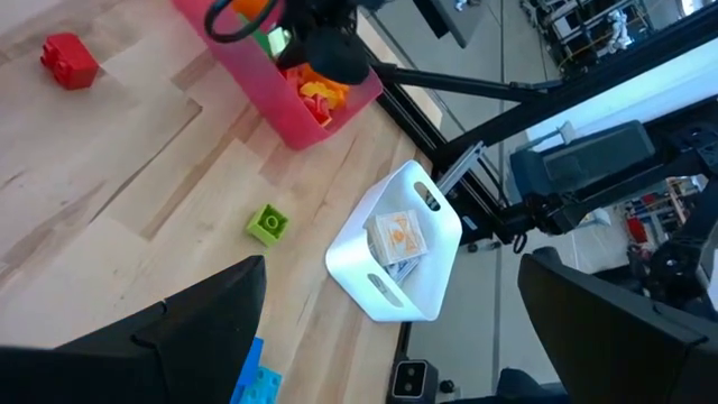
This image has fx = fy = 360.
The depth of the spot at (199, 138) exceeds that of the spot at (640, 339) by 313 mm.
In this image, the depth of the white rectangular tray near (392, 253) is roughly 472 mm.
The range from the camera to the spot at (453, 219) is 542 mm.
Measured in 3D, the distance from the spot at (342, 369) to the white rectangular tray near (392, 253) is 152 mm.
